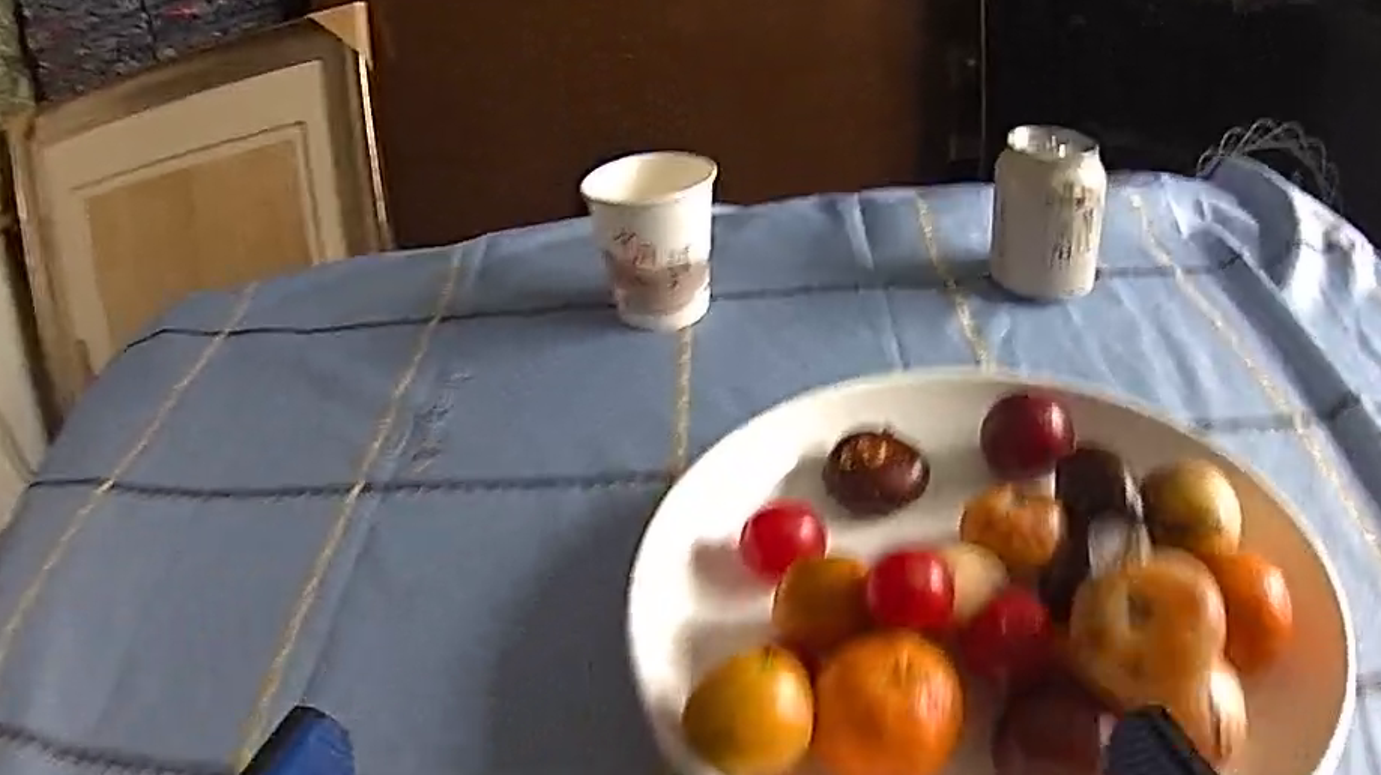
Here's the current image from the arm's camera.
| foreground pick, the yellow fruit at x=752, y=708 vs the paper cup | The yellow fruit |
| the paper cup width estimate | 2.4 in |
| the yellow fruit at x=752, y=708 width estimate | 1.5 in |
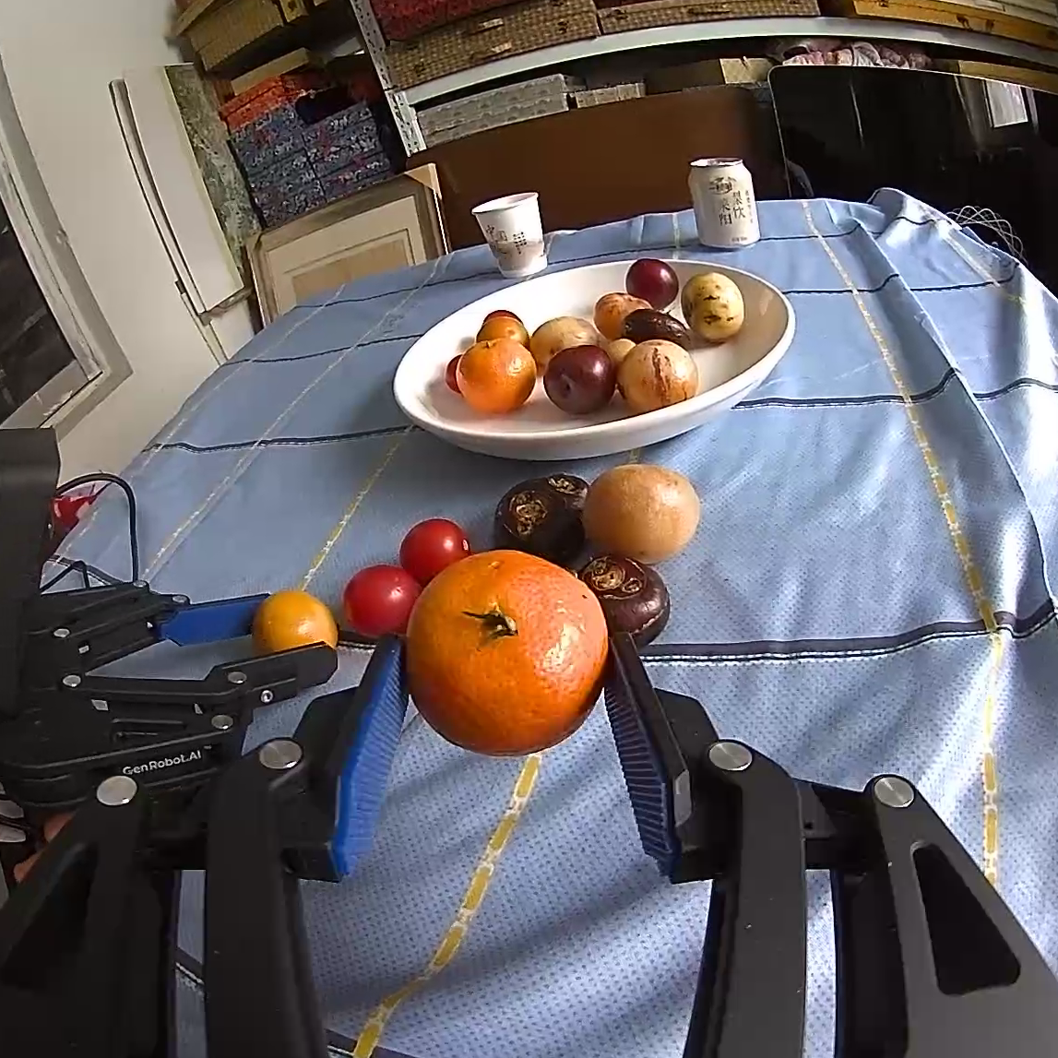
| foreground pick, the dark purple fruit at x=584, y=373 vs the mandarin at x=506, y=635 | The mandarin |
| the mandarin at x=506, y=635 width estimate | 1.6 in |
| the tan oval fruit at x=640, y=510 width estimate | 1.8 in |
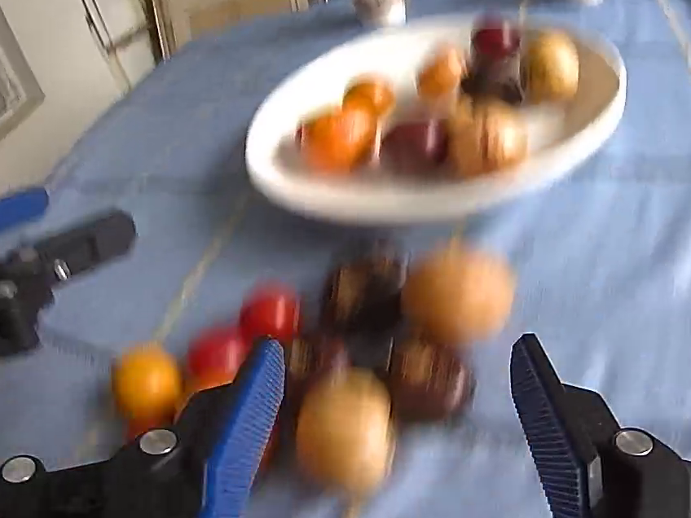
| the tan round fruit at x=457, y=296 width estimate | 1.7 in |
